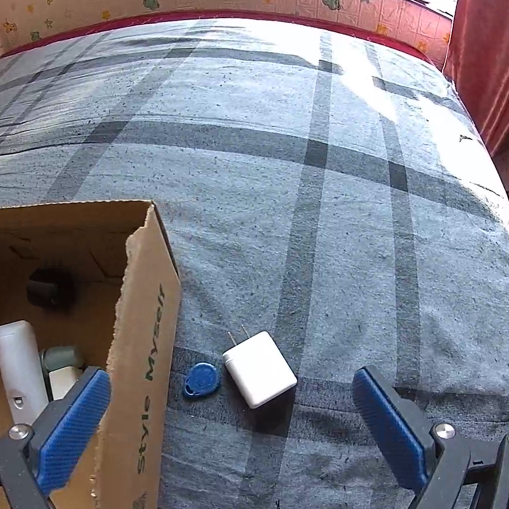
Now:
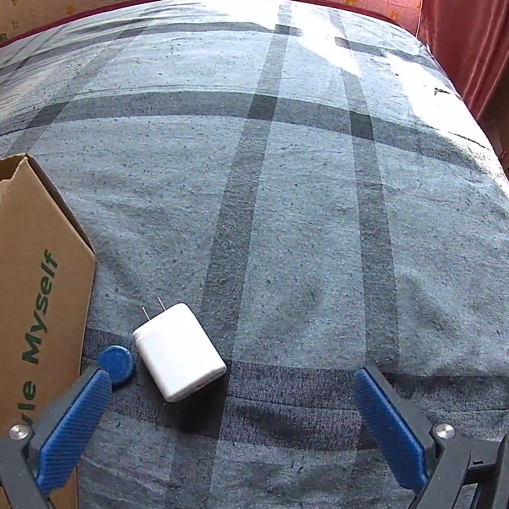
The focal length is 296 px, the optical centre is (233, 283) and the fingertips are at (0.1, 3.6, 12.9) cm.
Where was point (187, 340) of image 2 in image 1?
[269, 361]
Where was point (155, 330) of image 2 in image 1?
[243, 353]
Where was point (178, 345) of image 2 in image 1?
[262, 365]
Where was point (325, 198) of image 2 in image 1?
[369, 246]
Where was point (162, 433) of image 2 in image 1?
[241, 433]
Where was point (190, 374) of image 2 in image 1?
[271, 388]
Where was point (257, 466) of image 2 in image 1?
[315, 457]
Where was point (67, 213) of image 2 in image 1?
[170, 251]
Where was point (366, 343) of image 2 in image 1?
[397, 365]
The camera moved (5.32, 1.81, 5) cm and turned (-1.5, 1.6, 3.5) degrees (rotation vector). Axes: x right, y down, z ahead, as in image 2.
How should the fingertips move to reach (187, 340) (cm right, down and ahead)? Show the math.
In image 1: (269, 361)
Lens distortion: small
Without the rotation = (269, 361) rotated by (1.5, -1.6, -3.5) degrees = (265, 350)
Disparity in x = 265 - 187 = 78 px
Pixels from centre = 265 - 233 = 32 px
Depth = (focal length * move right - pixels from centre * move ahead) / disparity = (296 * 5.32 - 32 * 5) / 78 = (1574.72 - 160) / 78 = 1414.72 / 78 = 18.1 cm
Right of the camera = (x - centre x) * depth / focal length = (187 - 233) * 18.1 / 296 = -2.8 cm
Down from the camera = (y - centre y) * depth / focal length = (340 - 283) * 18.1 / 296 = 3.5 cm
Offset = (right, down, depth) - fingertips = (-2.8, 3.5, 18.1) - (0.1, 3.6, 12.9) = (-2.9, -0.1, 5.2) cm
If I closed now, would that point be between the fingertips? no
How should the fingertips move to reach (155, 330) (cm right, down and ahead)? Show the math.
In image 1: (243, 353)
Lens distortion: small
Without the rotation = (243, 353) rotated by (1.5, -1.6, -3.5) degrees = (239, 344)
Disparity in x = 239 - 155 = 84 px
Pixels from centre = 239 - 233 = 6 px
Depth = (focal length * move right - pixels from centre * move ahead) / disparity = (296 * 5.32 - 6 * 5) / 84 = (1574.72 - 30) / 84 = 1544.72 / 84 = 18.4 cm
Right of the camera: about -5.0 cm
Down from the camera: about 3.0 cm
Offset = (right, down, depth) - fingertips = (-5.0, 3.0, 18.4) - (0.1, 3.6, 12.9) = (-5.1, -0.6, 5.5) cm
If I closed now, would that point be between the fingertips? no
